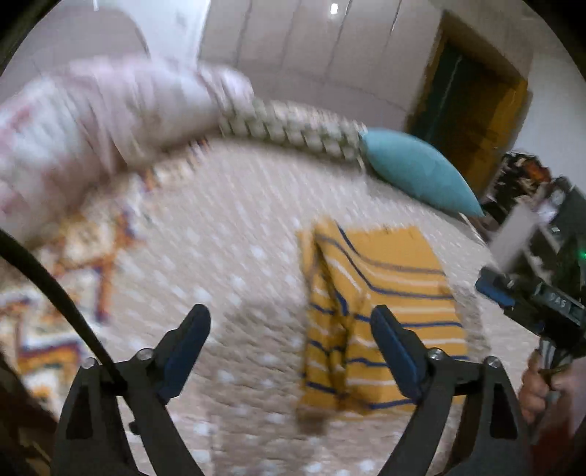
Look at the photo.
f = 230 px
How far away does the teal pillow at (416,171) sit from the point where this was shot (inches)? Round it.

~20 in

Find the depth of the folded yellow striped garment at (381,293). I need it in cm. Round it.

~22 cm

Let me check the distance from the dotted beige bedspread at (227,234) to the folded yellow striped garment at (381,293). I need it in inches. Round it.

~8 in

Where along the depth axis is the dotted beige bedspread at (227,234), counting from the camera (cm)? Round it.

~30 cm

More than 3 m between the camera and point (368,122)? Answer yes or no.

no

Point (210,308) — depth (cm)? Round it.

~22 cm

